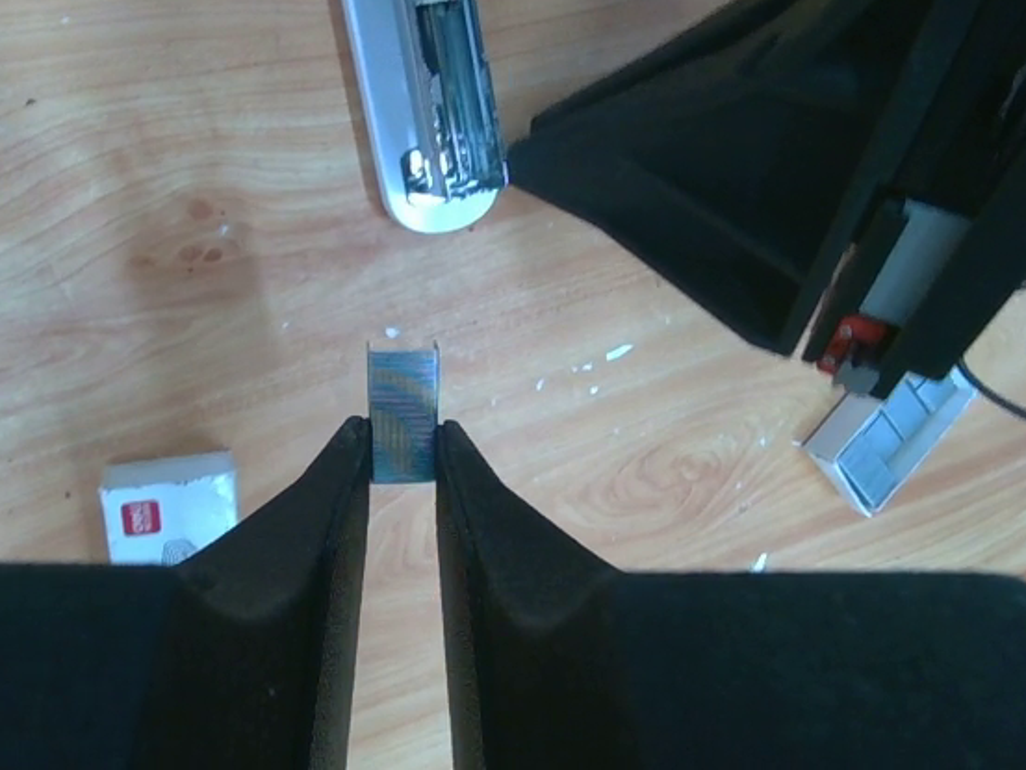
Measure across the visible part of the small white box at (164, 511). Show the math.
Physical span: about 3.0 cm
Edge pixels: (105, 519), (235, 503)
Span in the image = sqrt((235 - 105)^2 + (519 - 503)^2) = 131 px
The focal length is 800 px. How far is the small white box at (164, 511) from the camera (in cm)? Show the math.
Depth = focal length * physical span / span in the image = 800 * 3.0 / 131 = 18.3 cm
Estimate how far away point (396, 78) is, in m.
0.183
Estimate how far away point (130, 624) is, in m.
0.033
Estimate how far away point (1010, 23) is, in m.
0.104
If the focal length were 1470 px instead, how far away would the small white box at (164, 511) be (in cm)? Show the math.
Depth = focal length * physical span / span in the image = 1470 * 3.0 / 131 = 33.7 cm
